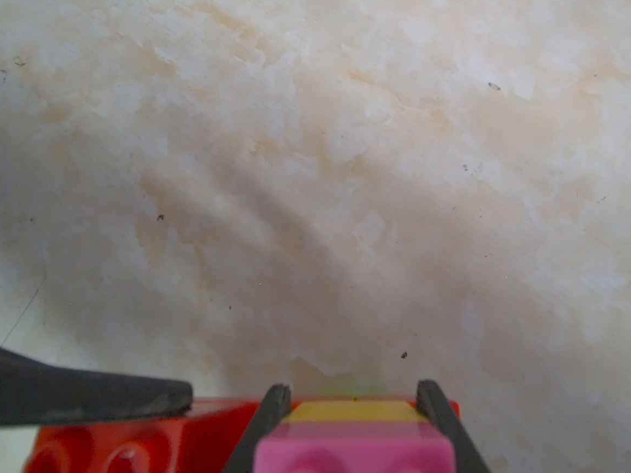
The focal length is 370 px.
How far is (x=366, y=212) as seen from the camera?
0.640 feet

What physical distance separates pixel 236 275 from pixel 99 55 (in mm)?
164

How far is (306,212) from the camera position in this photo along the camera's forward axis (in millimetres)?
198

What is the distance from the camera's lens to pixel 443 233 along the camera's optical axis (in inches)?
7.42

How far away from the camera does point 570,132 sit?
0.651 ft

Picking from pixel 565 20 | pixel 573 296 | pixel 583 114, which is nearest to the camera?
pixel 573 296

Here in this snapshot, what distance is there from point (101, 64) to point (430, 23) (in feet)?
0.70

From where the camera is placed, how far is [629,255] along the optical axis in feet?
0.58

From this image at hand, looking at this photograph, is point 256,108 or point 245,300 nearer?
point 245,300

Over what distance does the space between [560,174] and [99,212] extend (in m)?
0.25

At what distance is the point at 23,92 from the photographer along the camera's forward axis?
234 millimetres

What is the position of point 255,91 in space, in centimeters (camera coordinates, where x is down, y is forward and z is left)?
(-8.4, 22.2, 3.6)

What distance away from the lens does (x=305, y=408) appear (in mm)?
92

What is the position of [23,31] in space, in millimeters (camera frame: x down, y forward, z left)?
(-125, 248, 188)

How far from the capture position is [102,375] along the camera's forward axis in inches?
3.02

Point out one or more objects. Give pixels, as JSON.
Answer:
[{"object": "yellow brick", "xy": [352, 412]}]

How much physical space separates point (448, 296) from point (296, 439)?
5.34 inches

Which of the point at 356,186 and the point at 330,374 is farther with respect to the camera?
the point at 356,186
